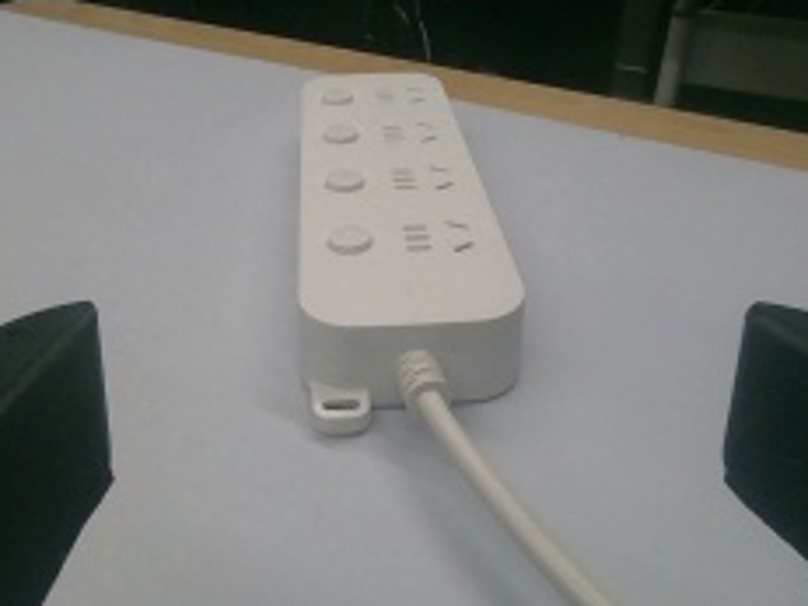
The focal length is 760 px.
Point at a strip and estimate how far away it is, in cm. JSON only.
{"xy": [397, 232], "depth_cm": 25.2}
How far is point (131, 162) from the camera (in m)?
0.374
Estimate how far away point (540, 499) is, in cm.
20.2
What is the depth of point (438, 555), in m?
0.190
